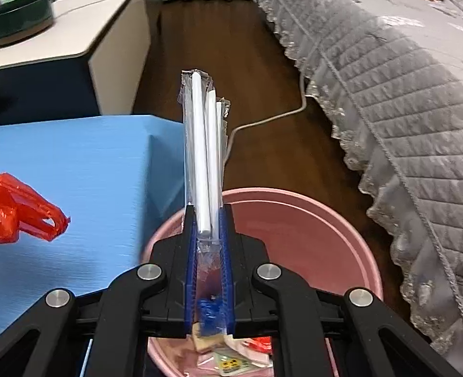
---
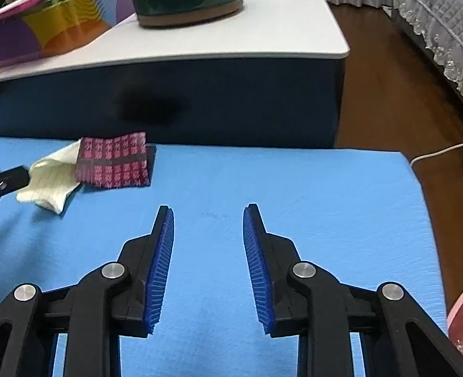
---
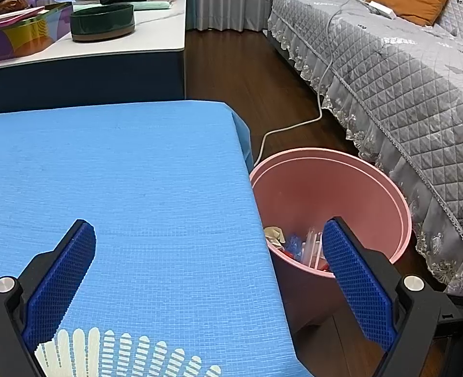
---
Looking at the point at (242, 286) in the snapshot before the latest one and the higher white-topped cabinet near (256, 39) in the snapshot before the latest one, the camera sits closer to the point at (242, 286) in the snapshot before the latest one.
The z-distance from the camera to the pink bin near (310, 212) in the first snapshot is 14 inches.
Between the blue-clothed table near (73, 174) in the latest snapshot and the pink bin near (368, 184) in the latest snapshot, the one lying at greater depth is the pink bin.
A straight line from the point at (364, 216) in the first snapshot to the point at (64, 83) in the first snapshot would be 27 inches long.
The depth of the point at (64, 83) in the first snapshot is 13 inches.
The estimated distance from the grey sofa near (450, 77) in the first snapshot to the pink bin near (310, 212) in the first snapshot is 12 inches.
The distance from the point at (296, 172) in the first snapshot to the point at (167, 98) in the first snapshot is 20 inches.
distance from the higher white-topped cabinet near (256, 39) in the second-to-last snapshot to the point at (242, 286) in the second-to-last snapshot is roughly 8 inches
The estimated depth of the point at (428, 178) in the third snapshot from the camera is 22 inches.
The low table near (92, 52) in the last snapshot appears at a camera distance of 17 inches.
